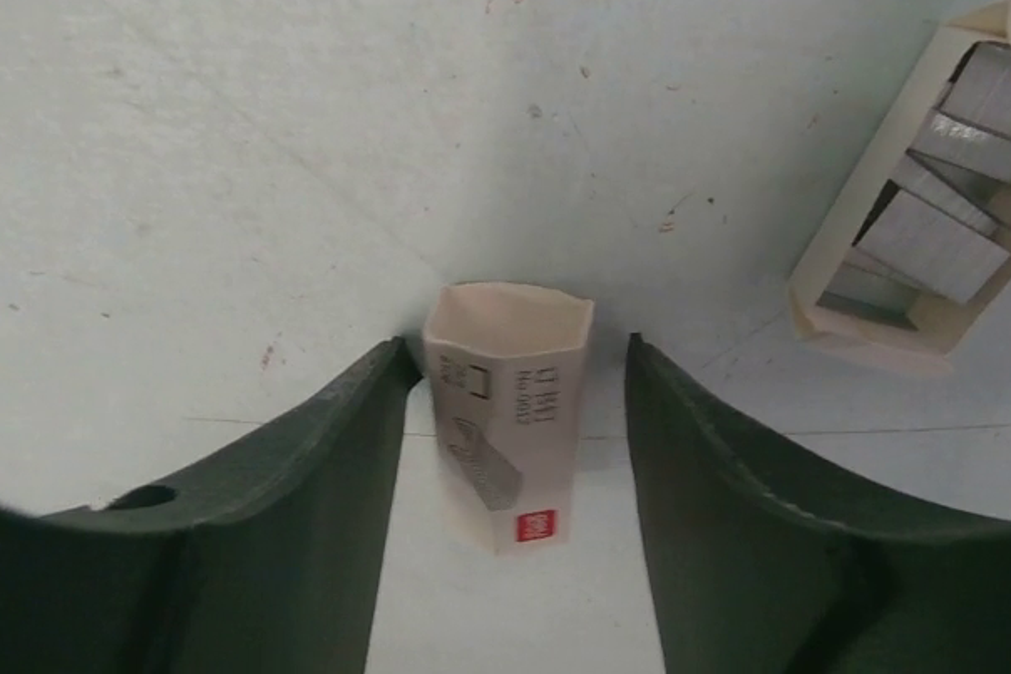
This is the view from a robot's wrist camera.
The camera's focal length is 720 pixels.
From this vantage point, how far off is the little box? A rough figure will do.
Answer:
Maybe 13 centimeters.
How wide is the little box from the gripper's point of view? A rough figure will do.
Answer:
Best guess: 3 centimeters.
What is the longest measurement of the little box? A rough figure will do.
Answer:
It comes to about 5 centimeters.
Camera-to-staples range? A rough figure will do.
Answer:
13 centimeters from the camera.
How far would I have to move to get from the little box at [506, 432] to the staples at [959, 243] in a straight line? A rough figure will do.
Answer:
Roughly 9 centimeters.
